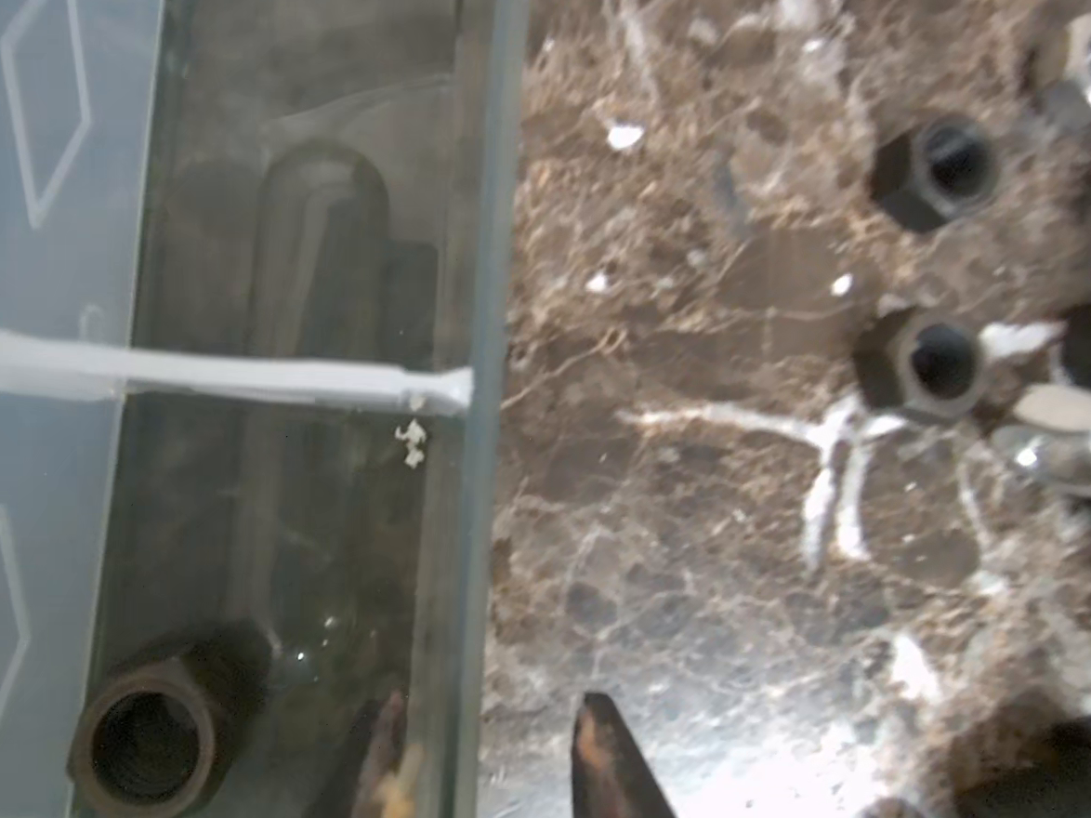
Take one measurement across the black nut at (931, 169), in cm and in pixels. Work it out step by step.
True size ≈ 2.0 cm
Opposite edges: (914, 127), (953, 220)
Apparent size = √((953 - 914)² + (220 - 127)²) = 101 px
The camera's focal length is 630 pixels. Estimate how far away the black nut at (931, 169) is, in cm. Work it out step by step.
Distance from the camera = focal length · true size / apparent size = 630 · 2.0 / 101 = 12.5 cm
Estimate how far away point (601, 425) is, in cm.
12.9
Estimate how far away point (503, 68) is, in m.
0.13
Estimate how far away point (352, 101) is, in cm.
12.9
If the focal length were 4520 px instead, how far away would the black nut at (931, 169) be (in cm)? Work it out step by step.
Distance from the camera = focal length · true size / apparent size = 4520 · 2.0 / 101 = 89.5 cm
